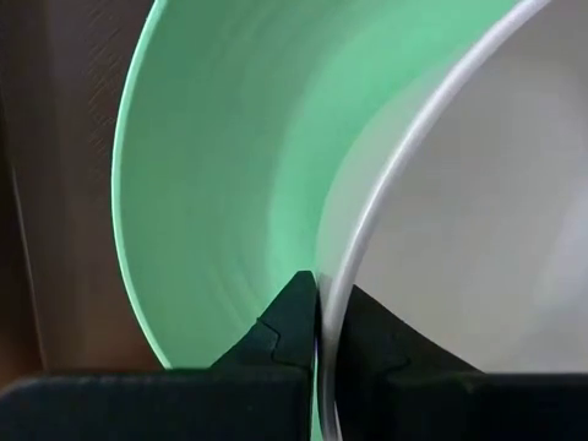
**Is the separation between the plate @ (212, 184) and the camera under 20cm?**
yes

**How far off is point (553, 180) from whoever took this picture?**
14.1cm

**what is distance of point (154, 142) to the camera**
11.6cm

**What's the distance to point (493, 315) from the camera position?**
14.8cm

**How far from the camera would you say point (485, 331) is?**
14.8cm

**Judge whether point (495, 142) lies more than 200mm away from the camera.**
no

